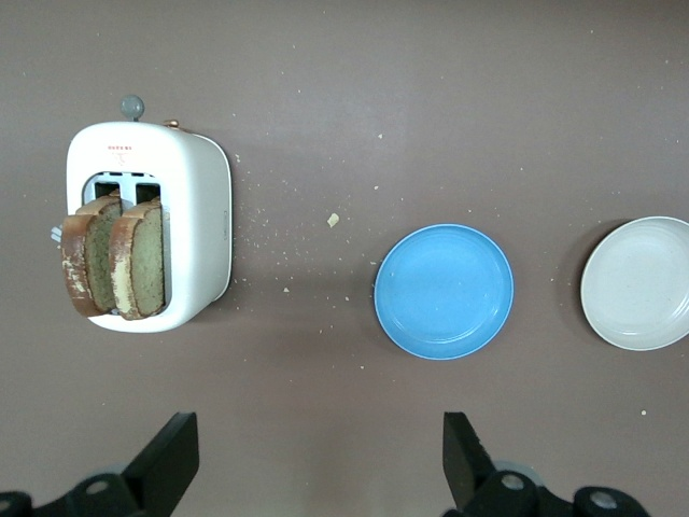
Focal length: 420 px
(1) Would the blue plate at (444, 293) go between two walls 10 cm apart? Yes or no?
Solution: no
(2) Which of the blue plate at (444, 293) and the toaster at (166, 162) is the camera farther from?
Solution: blue plate
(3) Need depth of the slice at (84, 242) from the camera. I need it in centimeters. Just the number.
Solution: 36.6
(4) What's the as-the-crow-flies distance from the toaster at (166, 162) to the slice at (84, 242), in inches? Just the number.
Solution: 4.4
